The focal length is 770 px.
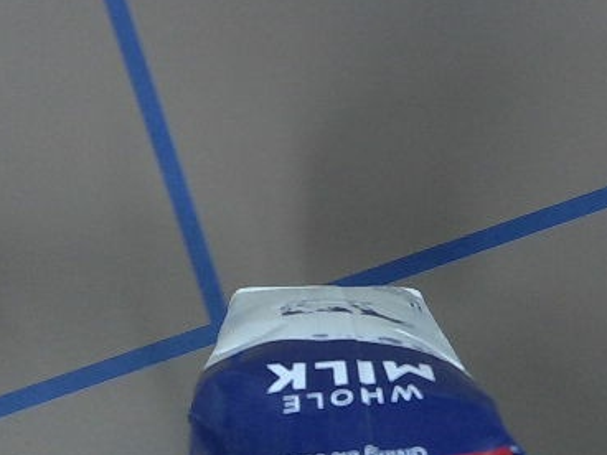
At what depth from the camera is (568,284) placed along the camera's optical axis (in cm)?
37.9

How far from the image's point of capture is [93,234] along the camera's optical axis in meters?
0.37

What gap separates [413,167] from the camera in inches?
14.67

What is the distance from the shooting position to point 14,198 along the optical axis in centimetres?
36.9

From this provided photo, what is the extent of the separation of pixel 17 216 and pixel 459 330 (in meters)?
0.22

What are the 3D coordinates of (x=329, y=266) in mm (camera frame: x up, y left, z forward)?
(-19, -12, 376)

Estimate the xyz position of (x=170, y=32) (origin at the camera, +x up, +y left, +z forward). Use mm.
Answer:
(94, 64, 364)

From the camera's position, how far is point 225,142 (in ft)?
1.21

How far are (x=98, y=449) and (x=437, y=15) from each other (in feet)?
0.88

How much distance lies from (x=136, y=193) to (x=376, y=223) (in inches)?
4.63

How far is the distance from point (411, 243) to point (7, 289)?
0.646 ft

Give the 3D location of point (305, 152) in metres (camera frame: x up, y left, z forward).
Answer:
(0.036, -0.001, 0.371)

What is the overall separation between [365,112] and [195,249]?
106mm

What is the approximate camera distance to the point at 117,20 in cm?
36.3

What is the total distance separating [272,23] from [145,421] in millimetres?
203

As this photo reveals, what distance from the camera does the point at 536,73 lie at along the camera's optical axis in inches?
14.57

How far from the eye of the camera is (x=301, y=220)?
1.225ft

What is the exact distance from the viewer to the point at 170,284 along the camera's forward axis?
1.227 feet
